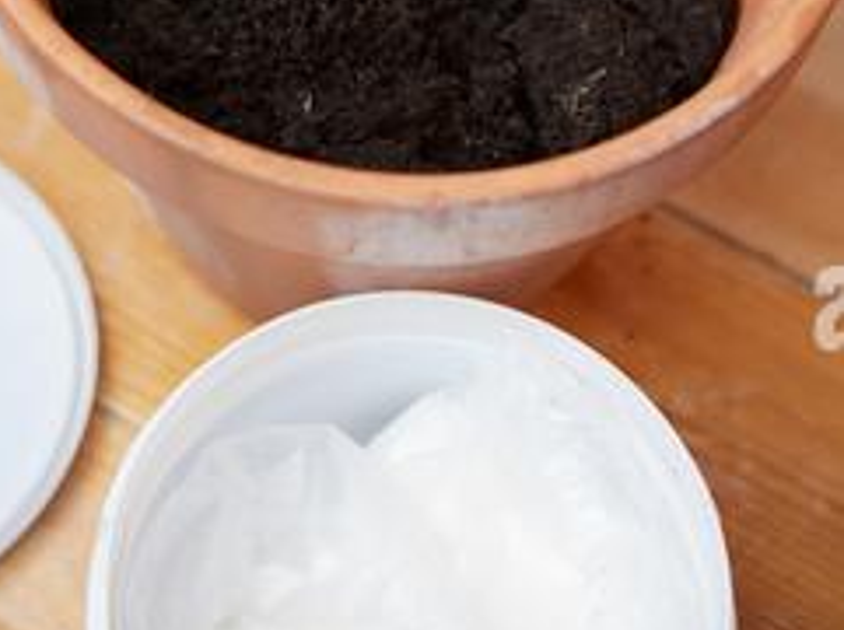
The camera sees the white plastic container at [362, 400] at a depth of 20.7 inches.
